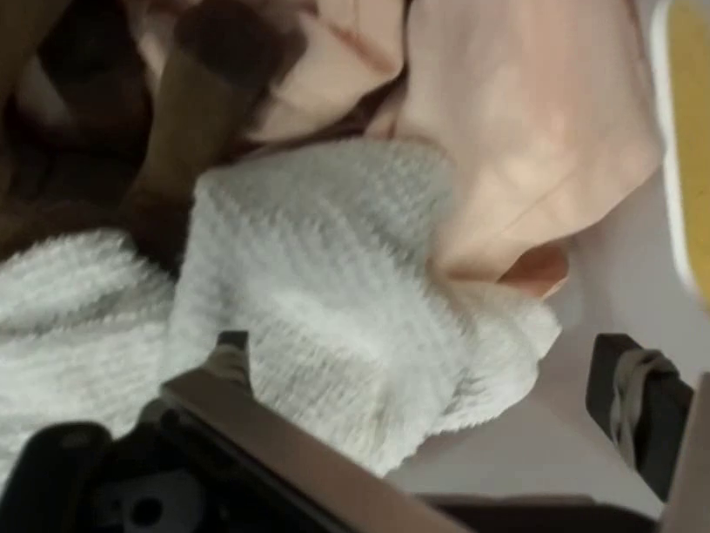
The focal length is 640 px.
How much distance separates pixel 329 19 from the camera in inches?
7.15

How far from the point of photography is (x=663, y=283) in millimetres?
233

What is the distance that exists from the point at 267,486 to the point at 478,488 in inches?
8.79

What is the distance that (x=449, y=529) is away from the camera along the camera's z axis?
76 millimetres

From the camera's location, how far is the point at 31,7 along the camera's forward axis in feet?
0.524

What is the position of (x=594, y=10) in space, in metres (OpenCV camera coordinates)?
(0.065, -0.070, 0.180)

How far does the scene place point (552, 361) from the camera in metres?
0.325

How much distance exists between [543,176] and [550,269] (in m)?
0.081

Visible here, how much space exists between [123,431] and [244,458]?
10.0 centimetres

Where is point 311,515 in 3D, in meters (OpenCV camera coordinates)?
(-0.006, 0.032, 0.081)

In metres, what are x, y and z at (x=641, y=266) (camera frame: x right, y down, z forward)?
(0.105, 0.000, 0.245)

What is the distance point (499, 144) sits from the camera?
204 mm

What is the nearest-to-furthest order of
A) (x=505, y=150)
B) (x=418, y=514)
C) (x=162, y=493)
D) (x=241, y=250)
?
(x=418, y=514) → (x=162, y=493) → (x=241, y=250) → (x=505, y=150)

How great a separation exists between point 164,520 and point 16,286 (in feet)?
0.311

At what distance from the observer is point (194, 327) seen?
0.169 m

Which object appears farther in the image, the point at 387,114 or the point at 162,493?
the point at 387,114

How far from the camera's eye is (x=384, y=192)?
0.605 ft

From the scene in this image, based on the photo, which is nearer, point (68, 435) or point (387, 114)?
point (68, 435)

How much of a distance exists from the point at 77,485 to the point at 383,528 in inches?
1.74

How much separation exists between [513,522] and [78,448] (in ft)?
0.215

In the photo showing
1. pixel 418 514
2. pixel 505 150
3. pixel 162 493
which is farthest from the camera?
pixel 505 150

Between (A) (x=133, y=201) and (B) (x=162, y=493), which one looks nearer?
(B) (x=162, y=493)

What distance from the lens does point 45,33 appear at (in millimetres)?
167
